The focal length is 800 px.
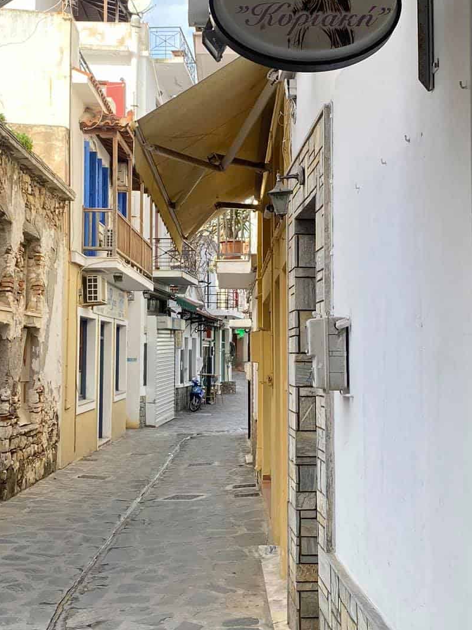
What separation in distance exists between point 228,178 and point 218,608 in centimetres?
464

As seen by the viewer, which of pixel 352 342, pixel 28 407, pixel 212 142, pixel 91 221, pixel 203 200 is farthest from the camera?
pixel 91 221

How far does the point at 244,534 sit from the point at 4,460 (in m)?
3.85

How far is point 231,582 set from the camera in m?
6.80

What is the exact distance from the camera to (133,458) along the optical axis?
15.5 m

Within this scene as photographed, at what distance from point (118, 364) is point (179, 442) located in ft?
10.6

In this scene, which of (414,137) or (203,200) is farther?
(203,200)

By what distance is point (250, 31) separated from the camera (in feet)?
7.78

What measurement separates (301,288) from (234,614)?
2.48 meters

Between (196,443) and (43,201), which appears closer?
(43,201)

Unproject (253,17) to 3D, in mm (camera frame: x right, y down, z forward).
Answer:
(54, -898, 2384)

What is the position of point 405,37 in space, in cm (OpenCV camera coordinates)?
(57, -94, 266)

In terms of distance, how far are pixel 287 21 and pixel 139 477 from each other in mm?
11244

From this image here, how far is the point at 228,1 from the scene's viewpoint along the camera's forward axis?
7.75 feet

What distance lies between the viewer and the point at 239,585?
672 cm

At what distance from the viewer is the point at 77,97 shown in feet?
48.7

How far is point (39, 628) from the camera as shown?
221 inches

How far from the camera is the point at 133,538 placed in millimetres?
8555

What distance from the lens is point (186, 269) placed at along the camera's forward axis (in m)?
24.8

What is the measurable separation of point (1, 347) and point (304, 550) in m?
7.04

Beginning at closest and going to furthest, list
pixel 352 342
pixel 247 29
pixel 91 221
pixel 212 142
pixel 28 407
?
1. pixel 247 29
2. pixel 352 342
3. pixel 212 142
4. pixel 28 407
5. pixel 91 221

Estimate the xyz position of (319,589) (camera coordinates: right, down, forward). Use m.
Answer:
(0.48, 1.58, 4.67)
